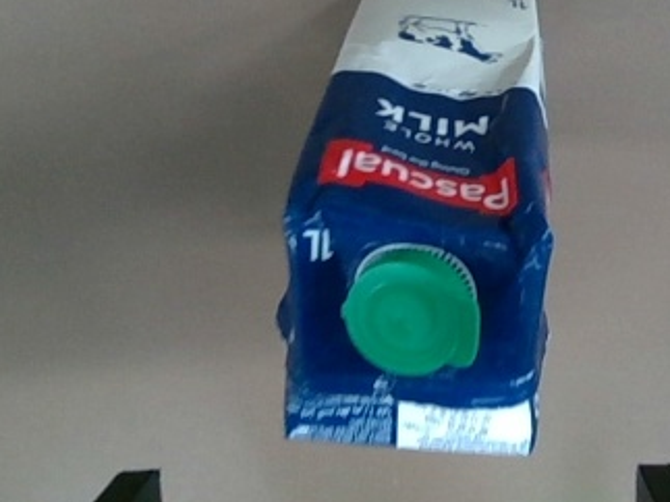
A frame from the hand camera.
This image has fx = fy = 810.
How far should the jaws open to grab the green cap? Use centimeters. about 3.4cm
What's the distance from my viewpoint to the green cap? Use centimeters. about 20.1cm
